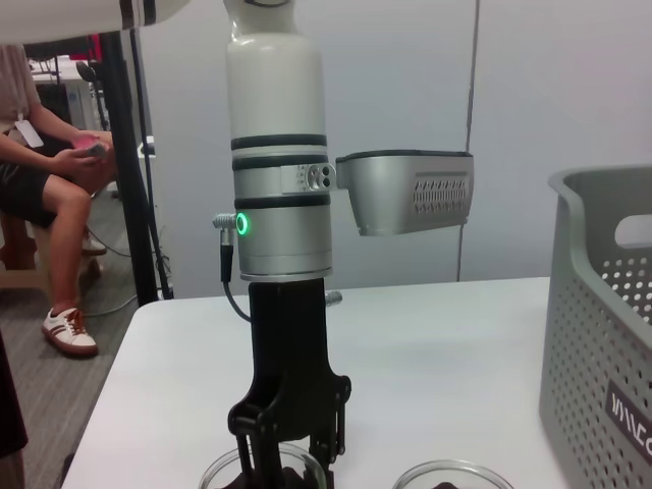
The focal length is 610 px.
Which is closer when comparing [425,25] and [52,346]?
[425,25]

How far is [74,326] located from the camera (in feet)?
6.606

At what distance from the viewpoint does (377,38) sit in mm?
714

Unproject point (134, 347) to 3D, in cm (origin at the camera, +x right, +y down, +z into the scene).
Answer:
(-19.0, 9.6, 59.9)

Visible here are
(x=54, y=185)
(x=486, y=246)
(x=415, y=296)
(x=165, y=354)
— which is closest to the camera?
(x=165, y=354)

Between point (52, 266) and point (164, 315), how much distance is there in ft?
4.975

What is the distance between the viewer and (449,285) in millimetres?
707

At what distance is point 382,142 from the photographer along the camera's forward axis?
0.760m

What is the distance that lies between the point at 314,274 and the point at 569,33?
51.0 cm

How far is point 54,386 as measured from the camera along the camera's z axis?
5.932ft

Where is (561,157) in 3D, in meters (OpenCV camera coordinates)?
(0.279, -0.111, 0.755)

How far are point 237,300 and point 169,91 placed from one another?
27.3 centimetres

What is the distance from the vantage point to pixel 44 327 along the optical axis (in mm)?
2026

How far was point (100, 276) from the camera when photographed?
2.486 meters

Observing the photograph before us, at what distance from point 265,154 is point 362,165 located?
58 mm

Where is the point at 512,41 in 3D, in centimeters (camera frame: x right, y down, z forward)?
(20.6, -23.6, 70.8)

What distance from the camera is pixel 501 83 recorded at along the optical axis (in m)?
0.727

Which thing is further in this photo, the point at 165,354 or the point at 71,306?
the point at 71,306

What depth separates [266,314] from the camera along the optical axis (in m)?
0.361

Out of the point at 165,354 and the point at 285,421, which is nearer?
the point at 285,421

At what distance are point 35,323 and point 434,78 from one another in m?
1.884

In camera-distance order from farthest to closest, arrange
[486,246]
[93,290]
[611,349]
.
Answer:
[93,290], [486,246], [611,349]

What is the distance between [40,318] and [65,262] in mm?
330
